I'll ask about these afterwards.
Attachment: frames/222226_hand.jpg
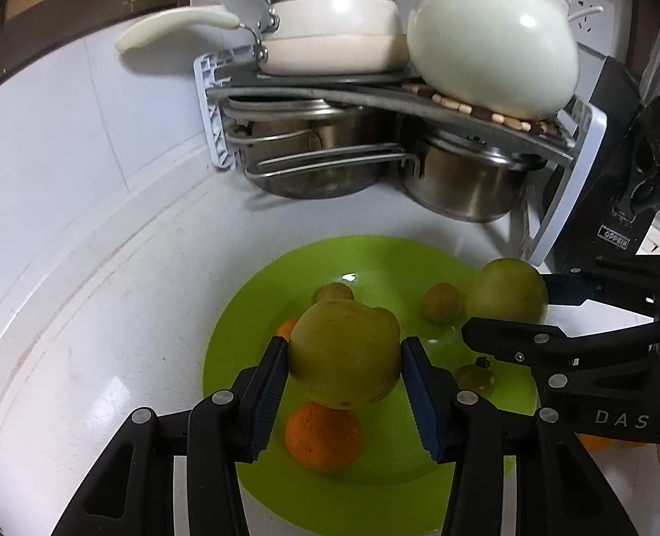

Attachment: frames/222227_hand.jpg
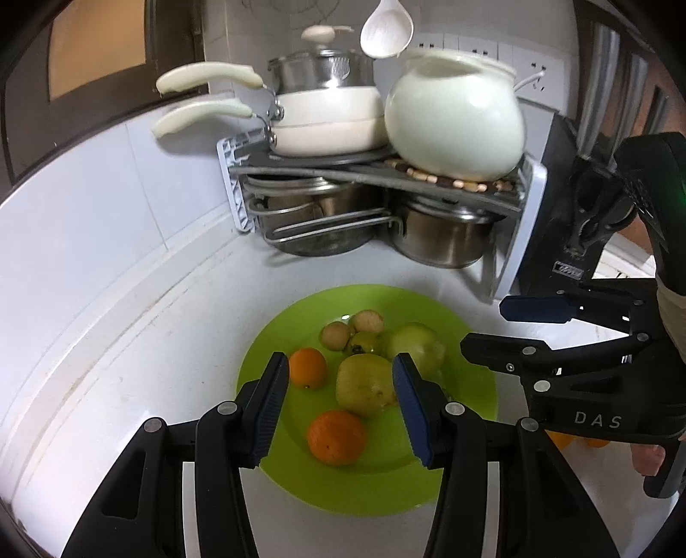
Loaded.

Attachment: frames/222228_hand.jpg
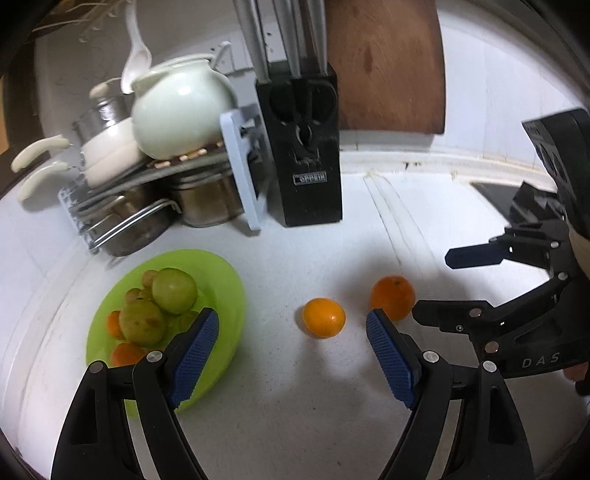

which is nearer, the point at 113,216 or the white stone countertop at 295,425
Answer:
white stone countertop at 295,425
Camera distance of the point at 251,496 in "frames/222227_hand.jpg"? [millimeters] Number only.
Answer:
146
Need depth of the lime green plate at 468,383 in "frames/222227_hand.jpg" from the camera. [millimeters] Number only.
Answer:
196
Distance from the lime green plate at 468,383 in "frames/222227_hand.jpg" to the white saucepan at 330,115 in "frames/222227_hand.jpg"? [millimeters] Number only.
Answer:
306
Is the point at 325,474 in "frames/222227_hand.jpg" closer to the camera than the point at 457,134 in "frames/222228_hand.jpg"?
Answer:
yes
